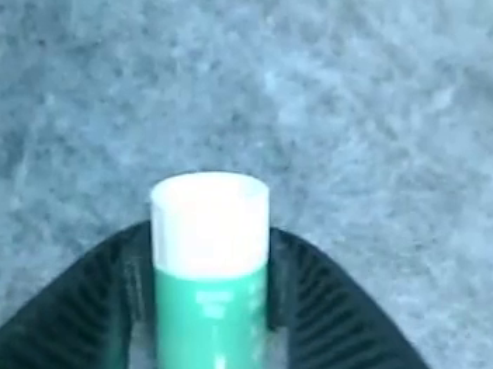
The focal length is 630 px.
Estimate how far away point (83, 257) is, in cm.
11.3
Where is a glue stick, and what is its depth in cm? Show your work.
Pixel: (212, 319)
Endpoints: (156, 316), (266, 316)
Size in pixels = 266 - 156 = 110 px
Physical size ≈ 2.0 cm
Distance from the camera = focal length * physical size / size in pixels = 630 * 2.0 / 110 = 11.5 cm
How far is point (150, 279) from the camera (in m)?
0.118
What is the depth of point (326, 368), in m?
0.092
